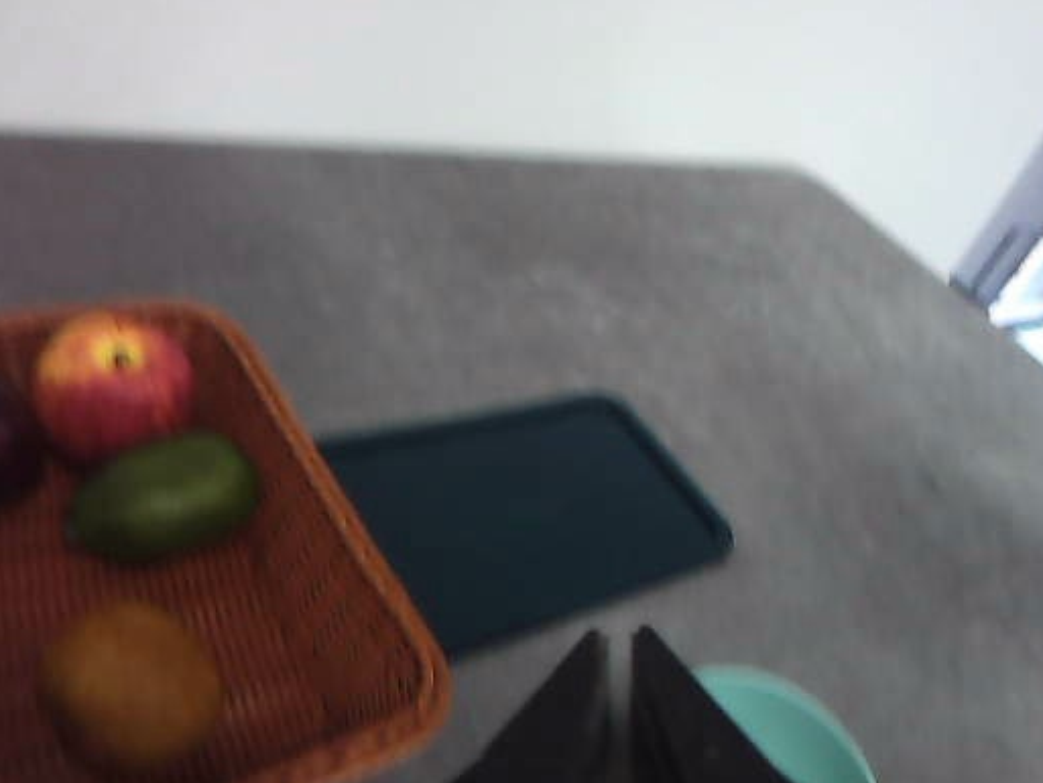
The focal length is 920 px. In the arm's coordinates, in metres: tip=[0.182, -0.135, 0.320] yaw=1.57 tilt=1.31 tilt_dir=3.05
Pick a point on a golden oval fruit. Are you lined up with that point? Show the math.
Golden oval fruit: at (133, 684)
Where the gripper would land if lowered vertically: below the picture
Gap right in the picture ≈ -0.117 m
Gap up in the picture ≈ 0.146 m
Picture right, in the arm's axes = (cos(yaw), sin(yaw)) = (cos(1.57), sin(1.57)) = (0.001, 1.000)
Picture up, in the arm's axes = (-sin(yaw), cos(yaw)) = (-1.000, 0.001)
Move = gap right × picture right + gap up × picture up = -0.117 × (0.001, 1.000) + 0.146 × (-1.000, 0.001) = (-0.146, -0.117) m
Target = tip + move = (0.182, -0.135) + (-0.146, -0.117) = (0.036, -0.252) m
Length of the move = √((-0.146)² + (-0.117)²) = 0.187 m
Lined up (within 0.02 m)? 0.187 ≥ 0.02, so no
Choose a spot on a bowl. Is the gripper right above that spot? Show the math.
Bowl: at (800, 747)
Where the gripper would land if lowered vertically: below the picture
Gap right in the picture ≈ 0.184 m
Gap up in the picture ≈ 0.206 m
Picture right, in the arm's axes = (cos(yaw), sin(yaw)) = (cos(1.57), sin(1.57)) = (0.001, 1.000)
Picture up, in the arm's axes = (-sin(yaw), cos(yaw)) = (-1.000, 0.001)
Move = gap right × picture right + gap up × picture up = 0.184 × (0.001, 1.000) + 0.206 × (-1.000, 0.001) = (-0.206, 0.184) m
Target = tip + move = (0.182, -0.135) + (-0.206, 0.184) = (-0.024, 0.049) m
Length of the move = √((-0.206)² + 0.184²) = 0.276 m
Lined up (within 0.02 m)? 0.276 ≥ 0.02, so no
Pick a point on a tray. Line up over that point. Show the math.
Tray: at (505, 517)
Where the gripper would land if lowered vertically: below the picture
Gap right in the picture ≈ 0.019 m
Gap up in the picture ≈ 0.340 m
Picture right, in the arm's axes = (cos(yaw), sin(yaw)) = (cos(1.57), sin(1.57)) = (0.001, 1.000)
Picture up, in the arm's axes = (-sin(yaw), cos(yaw)) = (-1.000, 0.001)
Move = gap right × picture right + gap up × picture up = 0.019 × (0.001, 1.000) + 0.340 × (-1.000, 0.001) = (-0.340, 0.019) m
Target = tip + move = (0.182, -0.135) + (-0.340, 0.019) = (-0.158, -0.116) m
Length of the move = √((-0.340)² + 0.019²) = 0.341 m
Already lined up (within 0.02 m)? 0.341 ≥ 0.02, so no
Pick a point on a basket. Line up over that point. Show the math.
Basket: at (364, 615)
Where the gripper would land if lowered vertically: below the picture
Gap right in the picture ≈ -0.043 m
Gap up in the picture ≈ 0.204 m
Picture right, in the arm's axes = (cos(yaw), sin(yaw)) = (cos(1.57), sin(1.57)) = (0.001, 1.000)
Picture up, in the arm's axes = (-sin(yaw), cos(yaw)) = (-1.000, 0.001)
Move = gap right × picture right + gap up × picture up = -0.043 × (0.001, 1.000) + 0.204 × (-1.000, 0.001) = (-0.204, -0.043) m
Target = tip + move = (0.182, -0.135) + (-0.204, -0.043) = (-0.022, -0.178) m
Length of the move = √((-0.204)² + (-0.043)²) = 0.208 m
Already lined up (within 0.02 m)? 0.208 ≥ 0.02, so no
